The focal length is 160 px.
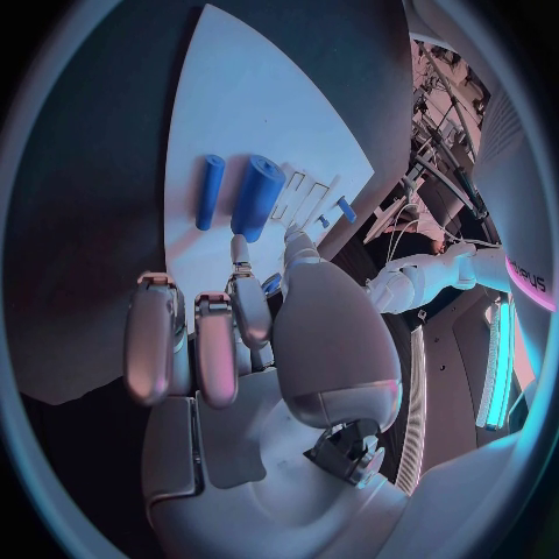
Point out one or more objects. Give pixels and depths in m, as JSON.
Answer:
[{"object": "fat blue cylinder", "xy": [256, 197], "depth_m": 0.115}]

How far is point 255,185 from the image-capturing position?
11.0 centimetres

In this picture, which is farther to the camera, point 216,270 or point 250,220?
point 216,270

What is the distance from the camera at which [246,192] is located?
4.59 inches

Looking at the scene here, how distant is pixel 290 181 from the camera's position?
148 millimetres

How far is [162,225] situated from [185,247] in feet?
0.11

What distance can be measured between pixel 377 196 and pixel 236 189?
0.56 metres

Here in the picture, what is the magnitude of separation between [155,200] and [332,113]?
0.577 ft

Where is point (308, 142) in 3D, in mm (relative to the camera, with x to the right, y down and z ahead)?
(34, -112, 135)

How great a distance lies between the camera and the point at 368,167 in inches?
10.05

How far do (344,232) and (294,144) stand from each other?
0.48 metres

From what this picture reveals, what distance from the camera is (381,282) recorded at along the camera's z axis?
1.130ft

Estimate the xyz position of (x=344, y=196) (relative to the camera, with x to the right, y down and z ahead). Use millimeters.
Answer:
(132, -127, 266)

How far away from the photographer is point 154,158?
0.07 metres

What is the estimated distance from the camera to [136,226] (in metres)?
0.09

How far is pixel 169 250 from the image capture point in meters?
0.13

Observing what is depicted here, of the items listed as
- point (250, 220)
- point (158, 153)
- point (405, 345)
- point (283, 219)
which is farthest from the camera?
point (405, 345)

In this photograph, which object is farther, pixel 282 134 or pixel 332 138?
pixel 332 138
